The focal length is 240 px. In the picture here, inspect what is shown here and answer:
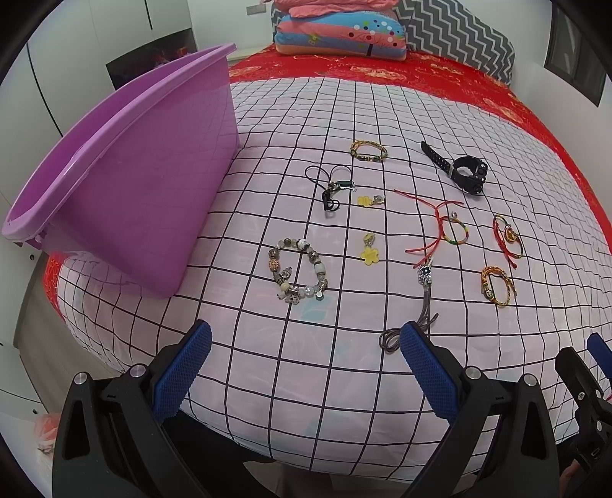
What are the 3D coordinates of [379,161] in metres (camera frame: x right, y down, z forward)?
(0.115, -0.148, 0.336)

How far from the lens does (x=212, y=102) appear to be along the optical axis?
0.762ft

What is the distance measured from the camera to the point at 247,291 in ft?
0.769

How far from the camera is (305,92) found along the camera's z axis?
499mm

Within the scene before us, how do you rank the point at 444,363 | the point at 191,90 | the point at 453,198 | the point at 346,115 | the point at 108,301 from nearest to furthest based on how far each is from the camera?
the point at 444,363, the point at 191,90, the point at 108,301, the point at 453,198, the point at 346,115

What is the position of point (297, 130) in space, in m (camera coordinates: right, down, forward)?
(-0.017, -0.230, 0.385)

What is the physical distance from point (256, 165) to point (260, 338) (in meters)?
0.252

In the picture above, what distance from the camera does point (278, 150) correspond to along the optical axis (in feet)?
1.157

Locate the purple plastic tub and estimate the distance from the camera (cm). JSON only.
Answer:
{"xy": [126, 184], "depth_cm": 13.2}

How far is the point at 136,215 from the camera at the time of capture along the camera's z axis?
6.05 inches

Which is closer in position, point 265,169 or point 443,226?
point 443,226

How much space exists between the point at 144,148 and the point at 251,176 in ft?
0.623

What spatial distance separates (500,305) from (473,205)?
0.535 feet

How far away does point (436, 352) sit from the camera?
0.257 feet

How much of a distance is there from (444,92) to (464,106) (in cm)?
13.8

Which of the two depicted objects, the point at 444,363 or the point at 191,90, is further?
the point at 191,90

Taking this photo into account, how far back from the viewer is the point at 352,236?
26.5 cm

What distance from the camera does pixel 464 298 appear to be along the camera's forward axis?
0.704ft

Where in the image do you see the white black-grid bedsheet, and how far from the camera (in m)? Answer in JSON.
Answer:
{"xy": [268, 368], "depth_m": 0.198}
